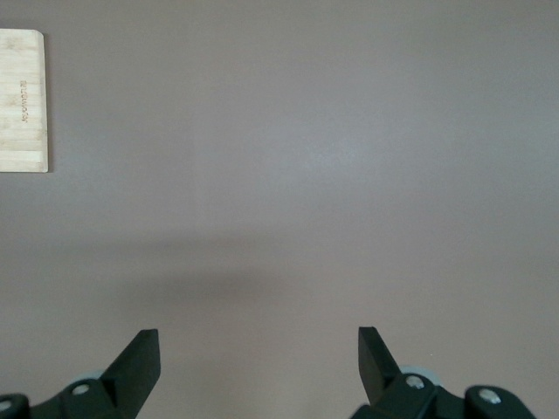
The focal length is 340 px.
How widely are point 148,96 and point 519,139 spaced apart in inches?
26.04

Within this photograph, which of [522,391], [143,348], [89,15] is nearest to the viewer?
[143,348]

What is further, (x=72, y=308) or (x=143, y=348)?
(x=72, y=308)

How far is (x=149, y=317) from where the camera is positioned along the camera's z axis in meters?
0.608

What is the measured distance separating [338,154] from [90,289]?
0.505 metres

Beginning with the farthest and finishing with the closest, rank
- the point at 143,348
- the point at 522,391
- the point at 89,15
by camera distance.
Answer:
the point at 522,391 → the point at 89,15 → the point at 143,348

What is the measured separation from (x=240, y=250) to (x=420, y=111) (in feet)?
1.326

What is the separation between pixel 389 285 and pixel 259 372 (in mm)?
287

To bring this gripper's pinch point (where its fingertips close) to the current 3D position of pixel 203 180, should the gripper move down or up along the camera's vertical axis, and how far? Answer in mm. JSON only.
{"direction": "up", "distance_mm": 114}

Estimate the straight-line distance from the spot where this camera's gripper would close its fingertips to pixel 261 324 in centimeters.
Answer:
47.3

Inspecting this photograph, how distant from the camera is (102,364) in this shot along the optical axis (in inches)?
24.02

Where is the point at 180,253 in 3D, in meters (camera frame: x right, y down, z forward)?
(-0.181, 0.076, 0.602)

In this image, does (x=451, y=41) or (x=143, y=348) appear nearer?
(x=143, y=348)

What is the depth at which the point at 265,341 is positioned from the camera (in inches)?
24.21

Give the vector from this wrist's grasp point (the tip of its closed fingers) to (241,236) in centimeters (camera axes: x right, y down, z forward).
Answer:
(-6.1, -1.5, 43.9)

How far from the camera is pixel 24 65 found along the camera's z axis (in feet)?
1.861

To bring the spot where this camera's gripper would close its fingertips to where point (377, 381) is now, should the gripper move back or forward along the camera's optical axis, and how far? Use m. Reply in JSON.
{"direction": "back", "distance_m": 0.043}

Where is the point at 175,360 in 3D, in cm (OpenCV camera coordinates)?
(-19.5, 27.4, 61.3)

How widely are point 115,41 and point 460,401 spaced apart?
0.683 metres

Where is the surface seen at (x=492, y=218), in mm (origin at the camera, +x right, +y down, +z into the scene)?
(382, 14, 609)

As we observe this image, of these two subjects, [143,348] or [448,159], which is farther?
[448,159]

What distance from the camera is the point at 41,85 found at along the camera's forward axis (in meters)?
0.573

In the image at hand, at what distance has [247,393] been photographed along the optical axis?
0.620 metres

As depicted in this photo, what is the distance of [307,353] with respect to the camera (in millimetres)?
617

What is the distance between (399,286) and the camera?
2.012 ft

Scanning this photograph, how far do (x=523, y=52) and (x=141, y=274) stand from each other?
2.572ft

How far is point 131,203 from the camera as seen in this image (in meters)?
0.595
